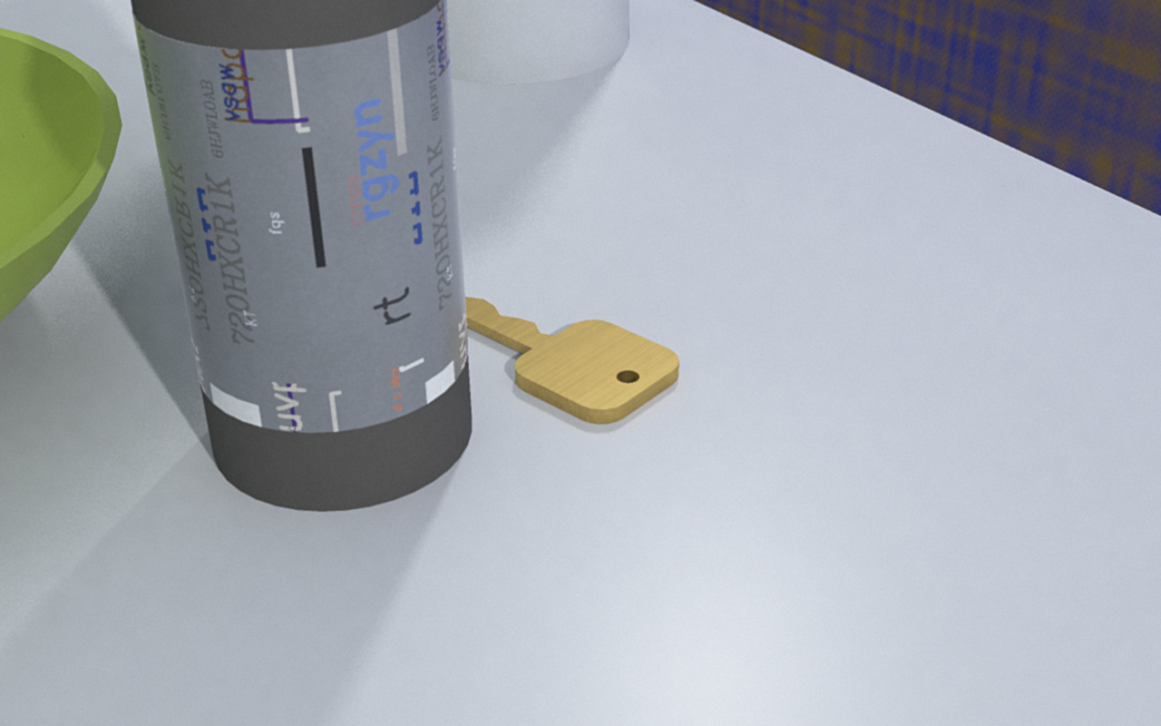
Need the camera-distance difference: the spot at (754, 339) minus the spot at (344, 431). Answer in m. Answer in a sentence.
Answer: From the viewpoint, the spot at (754, 339) is farther than the spot at (344, 431) by approximately 0.048 metres.
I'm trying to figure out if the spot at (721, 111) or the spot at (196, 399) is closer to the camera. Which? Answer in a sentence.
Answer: The nearer to the camera, of the spot at (721, 111) and the spot at (196, 399), is the spot at (196, 399).
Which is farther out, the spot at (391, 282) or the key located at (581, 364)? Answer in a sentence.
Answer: Between the key located at (581, 364) and the spot at (391, 282), the one that lies farther from the camera is the key located at (581, 364).
